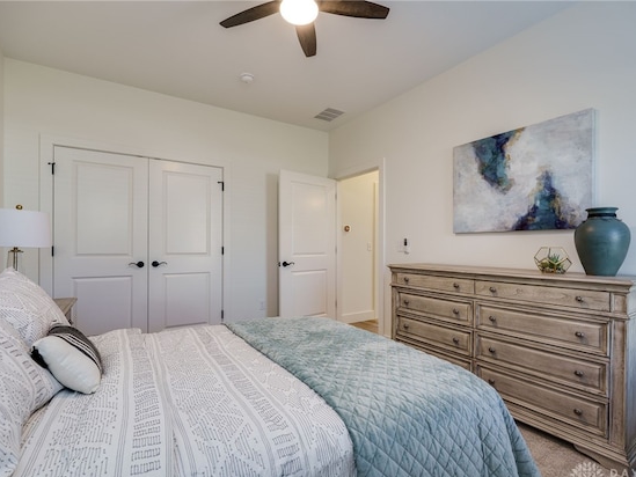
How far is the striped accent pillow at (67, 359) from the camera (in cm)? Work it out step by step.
Endpoints: (38, 339), (96, 390)
Actual span ~ 25.3 cm
Span in the image = sqrt((96 - 38)**2 + (390 - 339)**2) = 77 px
Focal length ~ 330 px
Distance = focal length * actual span / span in the image = 330 * 25.3 / 77 = 108.4 cm
